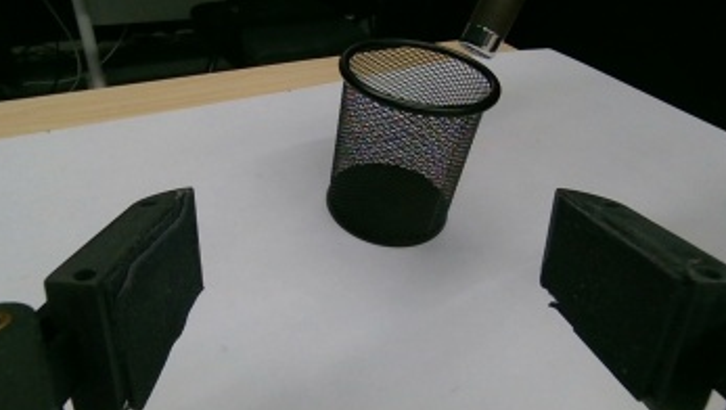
What's the distance from my viewpoint to the cup seen at (413, 141)? Tell me briefly.
Answer:
24.0 cm, roughly.
What's the distance from my viewpoint to point (595, 149)? Tell me briefly.
Answer:
42.6 cm, roughly.
What's the distance from my viewpoint to point (82, 289)? Tell me briefly.
Answer:
6.4 cm, roughly.
What's the distance from my viewpoint to point (622, 114)? Tell me briefly.
Answer:
49.5 cm, roughly.
What's the distance from my viewpoint to point (264, 17)? Tell me briefly.
Answer:
117.6 cm, roughly.
